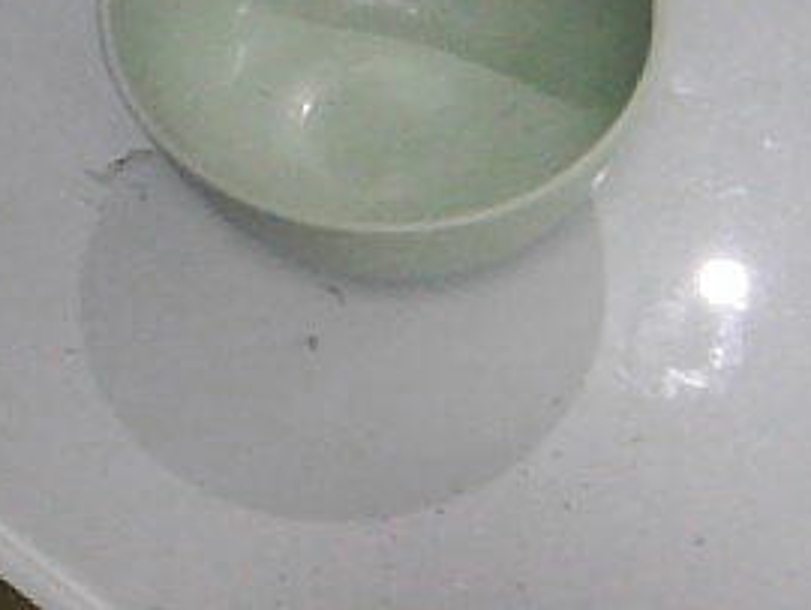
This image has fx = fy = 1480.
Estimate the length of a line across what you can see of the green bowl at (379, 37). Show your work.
Actual span ≈ 12.7 cm
Edges: (109, 60), (647, 60)
Apparent span = 647 - 109 = 538 px
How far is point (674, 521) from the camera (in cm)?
37.5
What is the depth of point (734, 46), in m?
0.44
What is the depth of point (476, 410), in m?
0.38
